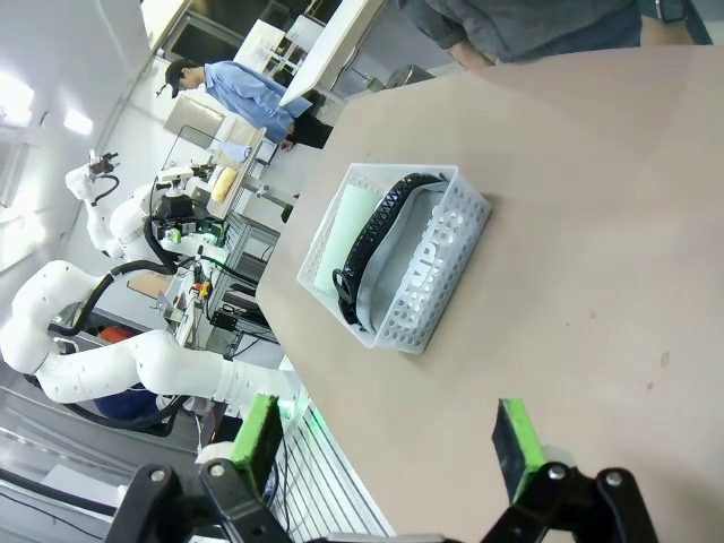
The image puts pixel (233, 227) at a depth of 2.3 m.
The image puts pixel (257, 354) at a depth of 2.3 m.
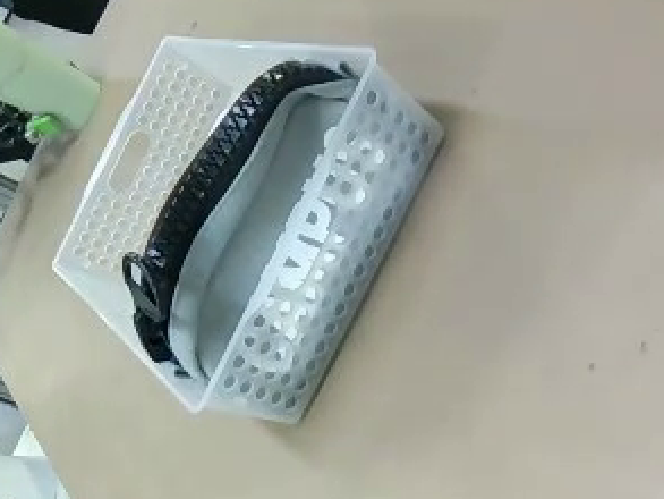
The image puts pixel (69, 300) at a depth of 0.8 m.
The image puts pixel (594, 411) at a depth of 0.3 m.
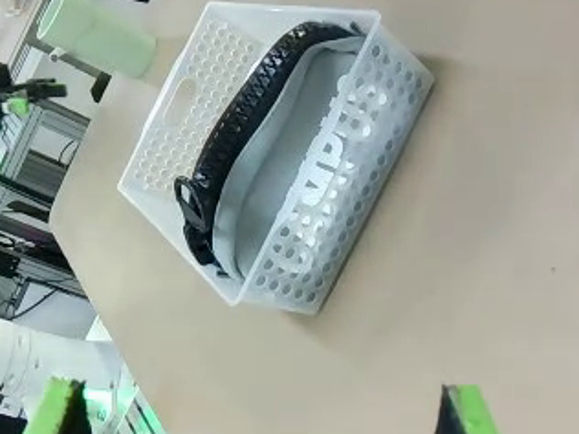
The image puts pixel (116, 323) at a depth of 0.7 m.
The image puts pixel (358, 79) at a depth of 0.4 m.
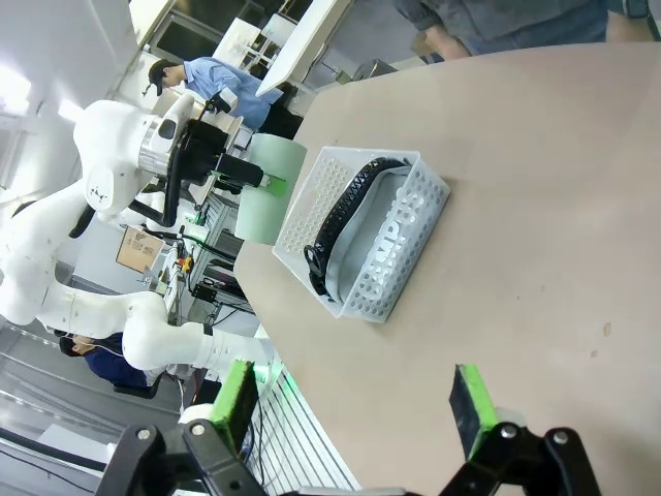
The image puts pixel (423, 470) at a depth of 0.3 m.
The image puts pixel (457, 130) at a depth of 0.5 m.
